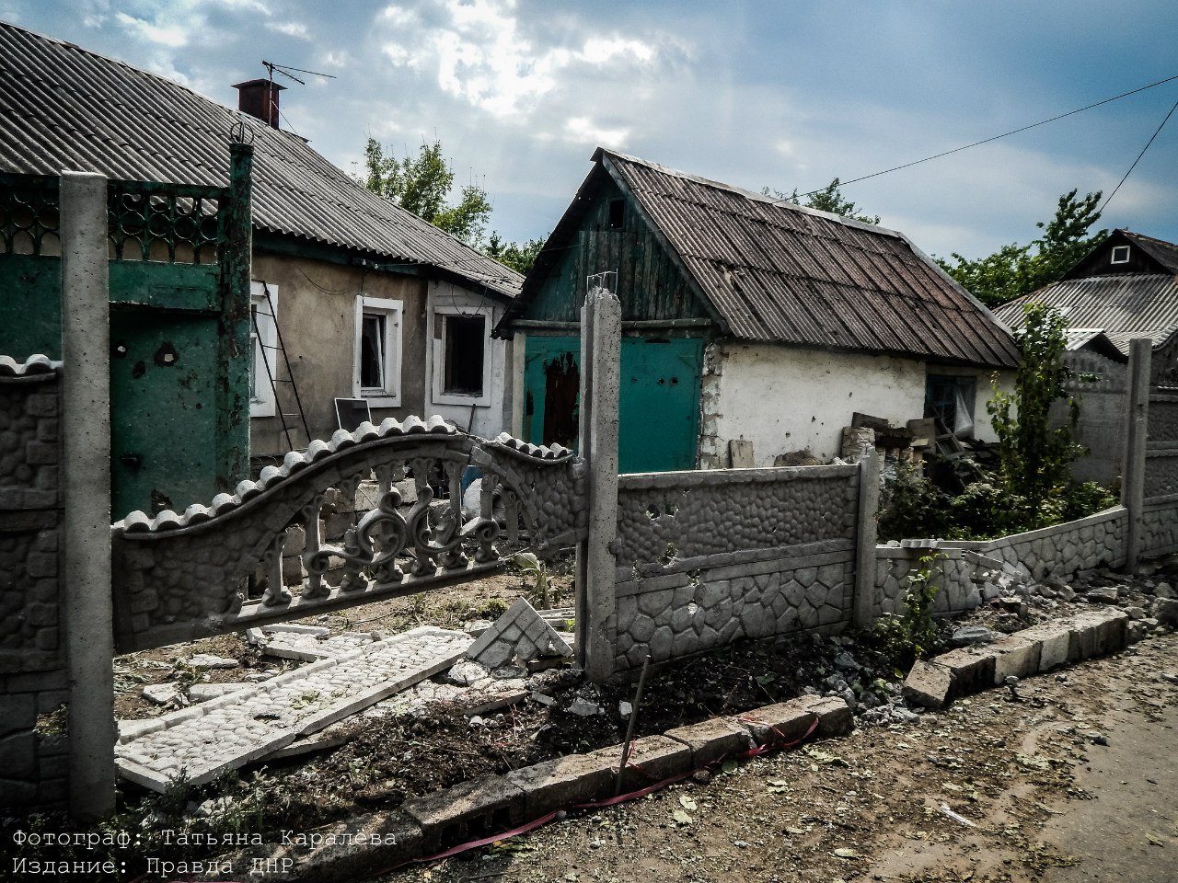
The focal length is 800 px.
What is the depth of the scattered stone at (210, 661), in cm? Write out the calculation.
Endpoints: (189, 659), (237, 666)
True size ≈ 31.9 cm
Apparent size = √((237 − 189)² + (666 − 659)²) = 49 px
Depth = focal length × true size ÷ apparent size = 800 × 31.9 ÷ 49 = 520.8 cm
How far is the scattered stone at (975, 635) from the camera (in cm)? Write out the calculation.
Endpoints: (949, 639), (996, 633)
True size ≈ 37.2 cm
Apparent size = √((996 − 949)² + (639 − 633)²) = 47 px
Depth = focal length × true size ÷ apparent size = 800 × 37.2 ÷ 47 = 633.2 cm
